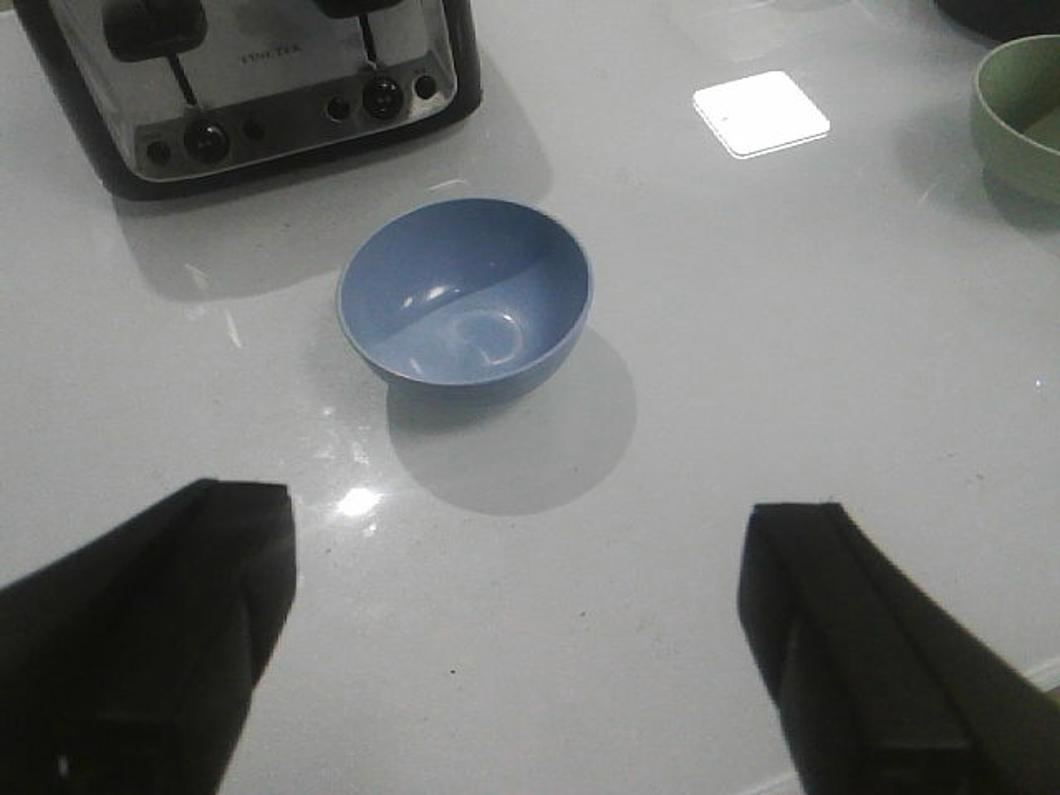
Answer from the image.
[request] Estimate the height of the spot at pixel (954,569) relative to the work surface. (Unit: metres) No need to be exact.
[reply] 0.00
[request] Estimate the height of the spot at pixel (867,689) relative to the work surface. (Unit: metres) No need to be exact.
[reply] 0.28
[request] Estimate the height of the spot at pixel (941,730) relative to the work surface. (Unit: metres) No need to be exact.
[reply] 0.29
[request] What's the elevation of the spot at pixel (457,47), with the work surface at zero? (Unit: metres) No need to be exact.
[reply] 0.07
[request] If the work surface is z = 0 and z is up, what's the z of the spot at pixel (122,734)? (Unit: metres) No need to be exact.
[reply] 0.29
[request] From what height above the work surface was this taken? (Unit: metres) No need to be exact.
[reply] 0.36
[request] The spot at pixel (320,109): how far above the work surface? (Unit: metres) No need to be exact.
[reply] 0.05
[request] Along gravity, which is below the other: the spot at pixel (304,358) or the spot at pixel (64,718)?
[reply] spot at pixel (304,358)
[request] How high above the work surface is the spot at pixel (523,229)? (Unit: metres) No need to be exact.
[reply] 0.04
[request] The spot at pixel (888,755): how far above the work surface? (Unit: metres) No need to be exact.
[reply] 0.29
